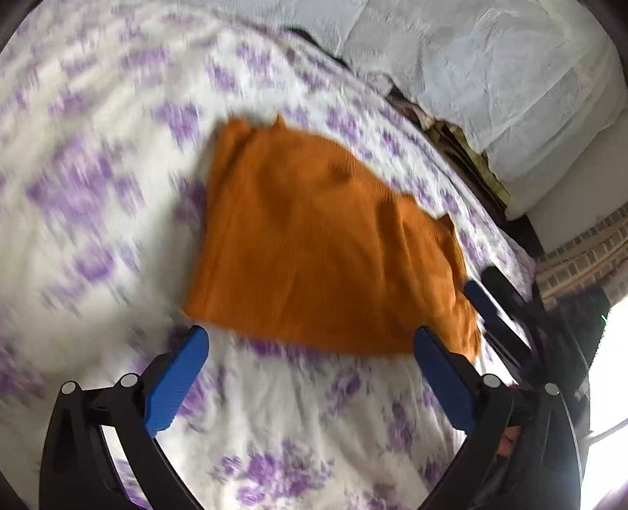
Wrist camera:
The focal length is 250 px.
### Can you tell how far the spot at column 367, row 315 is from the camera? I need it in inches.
6.5 inches

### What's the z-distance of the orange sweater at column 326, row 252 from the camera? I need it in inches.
6.5 inches

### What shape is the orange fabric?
It is roughly a four-sided shape, with a slightly curved top edge.

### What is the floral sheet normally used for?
It is normally used to cover a mattress for sleeping on.

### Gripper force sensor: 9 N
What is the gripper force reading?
9 N

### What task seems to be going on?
The robot seems to be folding a piece of clothing on a bed.

